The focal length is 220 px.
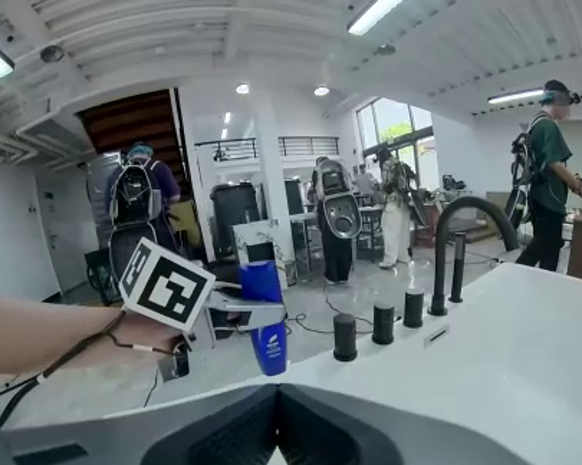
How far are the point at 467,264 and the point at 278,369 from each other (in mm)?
3313

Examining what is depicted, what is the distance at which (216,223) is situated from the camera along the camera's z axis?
277.5 cm

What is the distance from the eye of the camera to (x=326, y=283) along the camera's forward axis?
8.090ft

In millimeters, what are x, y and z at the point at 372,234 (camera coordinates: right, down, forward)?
(1179, 10, 3053)

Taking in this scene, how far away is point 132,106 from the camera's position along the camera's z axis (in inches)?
96.02

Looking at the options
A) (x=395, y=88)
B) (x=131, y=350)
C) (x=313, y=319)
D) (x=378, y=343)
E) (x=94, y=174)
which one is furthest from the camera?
(x=395, y=88)

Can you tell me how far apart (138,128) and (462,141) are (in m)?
6.985

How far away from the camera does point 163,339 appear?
0.665 feet

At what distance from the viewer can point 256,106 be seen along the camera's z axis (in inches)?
100.81

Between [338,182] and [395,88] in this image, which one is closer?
[338,182]

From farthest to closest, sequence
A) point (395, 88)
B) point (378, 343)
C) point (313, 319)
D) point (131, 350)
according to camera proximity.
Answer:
point (395, 88), point (313, 319), point (378, 343), point (131, 350)

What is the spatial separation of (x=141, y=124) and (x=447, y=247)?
5.350 m

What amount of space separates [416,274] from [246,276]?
2.706 meters

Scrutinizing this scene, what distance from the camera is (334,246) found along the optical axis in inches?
92.14

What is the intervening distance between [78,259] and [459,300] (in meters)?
5.210

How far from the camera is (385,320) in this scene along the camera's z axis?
0.391 m

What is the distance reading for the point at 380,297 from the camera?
1943 mm

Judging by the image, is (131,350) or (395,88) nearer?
(131,350)

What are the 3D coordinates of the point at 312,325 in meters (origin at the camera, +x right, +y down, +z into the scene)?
(0.179, 0.729, 1.604)

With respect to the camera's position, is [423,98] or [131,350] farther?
[423,98]

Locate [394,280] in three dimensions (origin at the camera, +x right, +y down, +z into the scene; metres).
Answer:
(1.198, 0.521, 2.328)

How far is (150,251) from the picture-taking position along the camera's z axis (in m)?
0.185

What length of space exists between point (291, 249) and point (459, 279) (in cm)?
222.5
